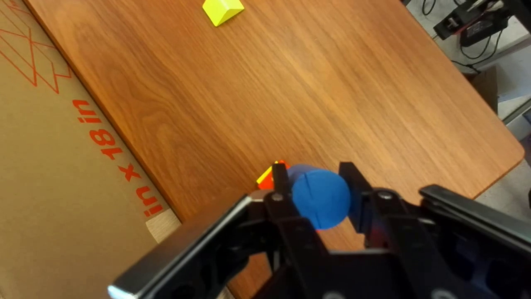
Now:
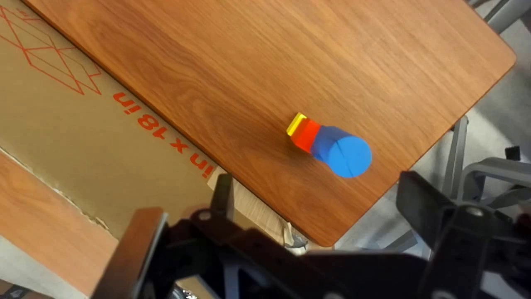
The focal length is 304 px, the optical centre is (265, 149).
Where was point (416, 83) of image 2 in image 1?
[412, 157]
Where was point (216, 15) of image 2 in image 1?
[208, 44]
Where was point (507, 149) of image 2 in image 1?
hidden
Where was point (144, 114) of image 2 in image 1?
[101, 128]
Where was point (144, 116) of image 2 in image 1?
[100, 131]
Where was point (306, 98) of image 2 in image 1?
[287, 148]
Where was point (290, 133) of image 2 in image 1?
[260, 181]
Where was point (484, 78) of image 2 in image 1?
[489, 167]
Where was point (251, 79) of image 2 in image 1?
[230, 115]
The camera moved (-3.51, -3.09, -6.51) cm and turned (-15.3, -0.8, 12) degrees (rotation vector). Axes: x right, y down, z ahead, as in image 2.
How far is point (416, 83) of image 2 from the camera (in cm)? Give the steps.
Same point in image 1: (412, 157)
Lens distortion: small
With the camera's turn undone = (412, 157) rotated by (15.3, 0.8, -12) degrees = (413, 41)
Disparity in y = 41 - 83 = -42 px
Pixels from centre = 41 - 149 = -108 px
Depth = (focal length · move down - pixels from centre · move ahead) / disparity = (304 · (-3.09) - (-108) · (-6.51)) / (-42) = (-939.36 - 703.08) / (-42) = -1642.44 / (-42) = 39.1 cm
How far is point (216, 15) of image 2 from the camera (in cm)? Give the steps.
Same point in image 1: (208, 44)
Lens distortion: small
With the camera's turn undone = (208, 44) rotated by (15.3, 0.8, -12) degrees = (172, -41)
Disparity in y = -41 - 15 = -56 px
Pixels from centre = -41 - 149 = -190 px
Depth = (focal length · move down - pixels from centre · move ahead) / disparity = (304 · (-3.09) - (-190) · (-6.51)) / (-56) = (-939.36 - 1236.9) / (-56) = -2176.26 / (-56) = 38.9 cm
